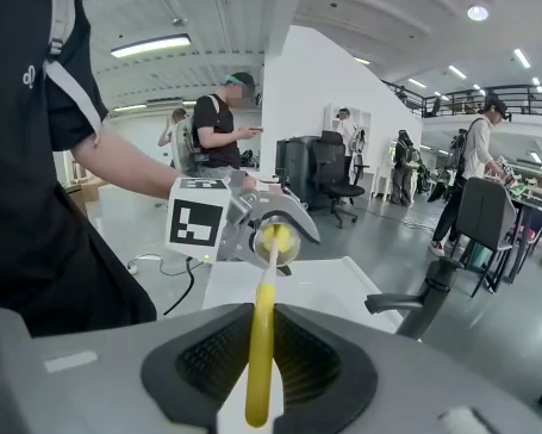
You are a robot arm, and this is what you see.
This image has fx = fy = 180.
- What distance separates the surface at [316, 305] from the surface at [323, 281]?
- 0.3 feet
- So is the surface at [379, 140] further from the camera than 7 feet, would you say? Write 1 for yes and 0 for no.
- 1
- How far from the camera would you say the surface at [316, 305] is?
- 1.2 feet
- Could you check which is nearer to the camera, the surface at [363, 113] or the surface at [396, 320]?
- The surface at [396, 320]
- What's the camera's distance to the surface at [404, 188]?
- 11.6 feet
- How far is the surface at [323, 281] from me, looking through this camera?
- 1.4 feet
